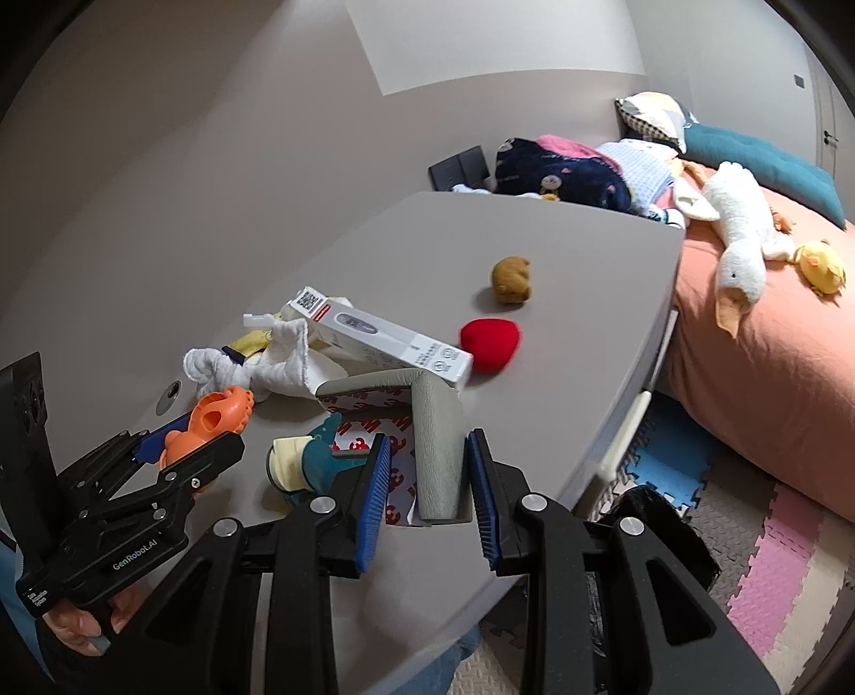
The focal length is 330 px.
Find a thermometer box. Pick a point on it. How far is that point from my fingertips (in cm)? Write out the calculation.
Where the fingertips would meet: at (432, 451), depth ~ 12.9 cm
Thermometer box: at (378, 341), depth ~ 24.4 cm
Ahead = object depth - fingertip depth = 24.4 - 12.9 = 11.5 cm
Right of the fingertips ~ -3.9 cm
Down from the fingertips ~ -5.1 cm
Straight-line distance = sqrt(ahead**2 + right**2 + down**2) = sqrt(11.5**2 + (-3.9)**2 + (-5.1)**2) = 13.2 cm
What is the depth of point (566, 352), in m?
0.234
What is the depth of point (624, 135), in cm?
123.3
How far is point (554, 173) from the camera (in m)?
0.544
